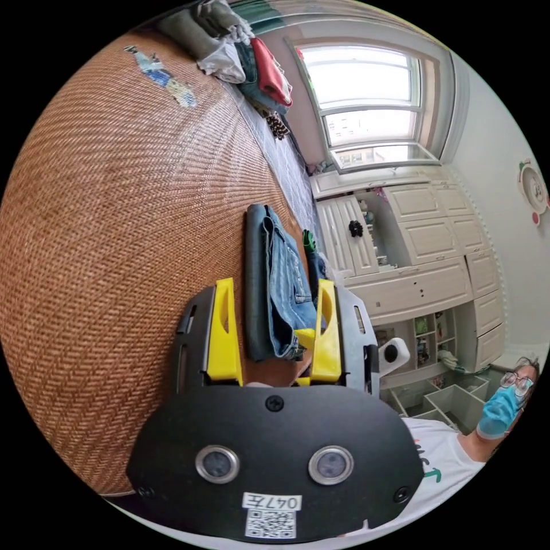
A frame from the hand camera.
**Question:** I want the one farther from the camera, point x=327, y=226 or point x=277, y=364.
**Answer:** Point x=327, y=226.

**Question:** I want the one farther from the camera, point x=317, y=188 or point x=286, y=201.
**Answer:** Point x=317, y=188.

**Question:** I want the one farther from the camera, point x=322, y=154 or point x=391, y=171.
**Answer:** Point x=322, y=154.

